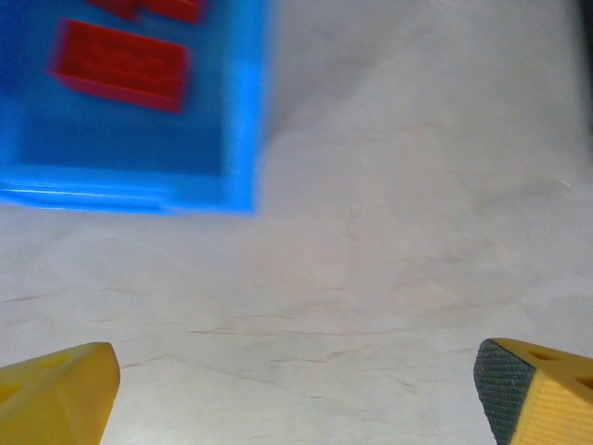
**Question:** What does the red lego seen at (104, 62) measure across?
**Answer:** 3.7 cm

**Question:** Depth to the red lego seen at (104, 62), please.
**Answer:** 19.7 cm

